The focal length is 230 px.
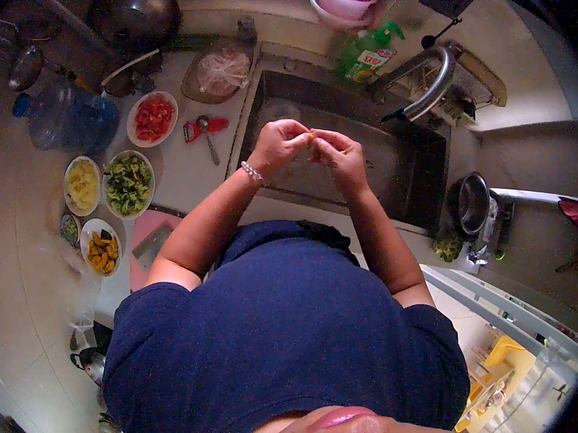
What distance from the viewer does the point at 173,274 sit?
0.266m

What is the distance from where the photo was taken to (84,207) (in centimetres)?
48.0

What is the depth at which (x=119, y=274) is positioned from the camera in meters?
0.536

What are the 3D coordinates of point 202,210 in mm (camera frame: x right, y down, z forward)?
(-126, -10, 311)

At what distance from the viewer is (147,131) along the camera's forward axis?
51.0 centimetres

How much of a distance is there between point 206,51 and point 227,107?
0.200 metres

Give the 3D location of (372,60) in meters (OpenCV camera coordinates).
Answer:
(0.220, -0.394, 0.438)

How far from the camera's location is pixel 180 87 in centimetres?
50.4

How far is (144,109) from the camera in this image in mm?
494

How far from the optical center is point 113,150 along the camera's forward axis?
1.605 ft

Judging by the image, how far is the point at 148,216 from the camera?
56.8cm

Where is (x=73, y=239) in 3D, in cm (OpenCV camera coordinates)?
(-70.7, 7.3, 47.8)

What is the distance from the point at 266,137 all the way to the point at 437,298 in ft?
6.864

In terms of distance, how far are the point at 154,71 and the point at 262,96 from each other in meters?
0.381

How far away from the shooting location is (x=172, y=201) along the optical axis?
1.891 ft

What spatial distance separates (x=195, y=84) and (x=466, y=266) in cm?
122.7
